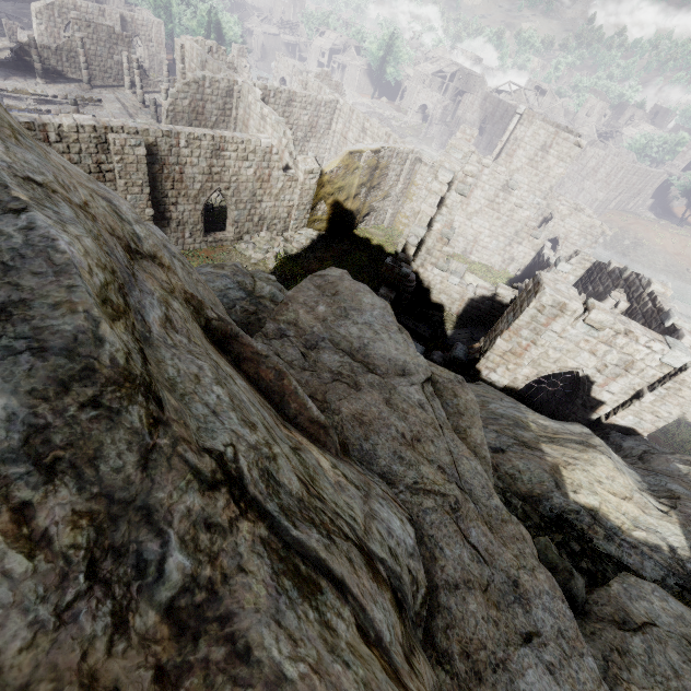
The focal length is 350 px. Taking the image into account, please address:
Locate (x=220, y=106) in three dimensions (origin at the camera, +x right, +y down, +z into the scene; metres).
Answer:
(-9.09, -17.35, 25.30)

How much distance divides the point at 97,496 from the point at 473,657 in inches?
107

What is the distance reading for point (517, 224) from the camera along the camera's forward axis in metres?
27.0

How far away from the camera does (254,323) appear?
21.2 feet

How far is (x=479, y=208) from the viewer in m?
27.2

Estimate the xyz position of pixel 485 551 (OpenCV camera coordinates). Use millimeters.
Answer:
(1228, 1802, 3070)

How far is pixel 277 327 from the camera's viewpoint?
4.54 m

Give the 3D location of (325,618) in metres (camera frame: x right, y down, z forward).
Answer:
(-0.08, 1.01, 1.30)

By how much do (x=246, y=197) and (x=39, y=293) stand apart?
2182 cm

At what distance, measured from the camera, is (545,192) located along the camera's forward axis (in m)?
29.0

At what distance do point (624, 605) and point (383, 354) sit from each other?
4.04 meters

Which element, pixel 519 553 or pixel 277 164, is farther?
pixel 277 164

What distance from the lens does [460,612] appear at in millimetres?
2620

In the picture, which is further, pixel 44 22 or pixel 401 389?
pixel 44 22

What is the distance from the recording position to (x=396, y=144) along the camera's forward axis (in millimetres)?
25757

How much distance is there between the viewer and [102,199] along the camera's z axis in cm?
273

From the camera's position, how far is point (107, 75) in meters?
35.2

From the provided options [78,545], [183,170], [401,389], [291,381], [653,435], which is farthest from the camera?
[653,435]

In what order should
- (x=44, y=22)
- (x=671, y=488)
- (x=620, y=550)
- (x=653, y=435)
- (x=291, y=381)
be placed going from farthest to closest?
(x=44, y=22) → (x=653, y=435) → (x=671, y=488) → (x=620, y=550) → (x=291, y=381)

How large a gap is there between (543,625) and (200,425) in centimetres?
312

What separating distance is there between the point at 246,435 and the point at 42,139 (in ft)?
61.1

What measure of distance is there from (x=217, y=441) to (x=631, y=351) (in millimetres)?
12823
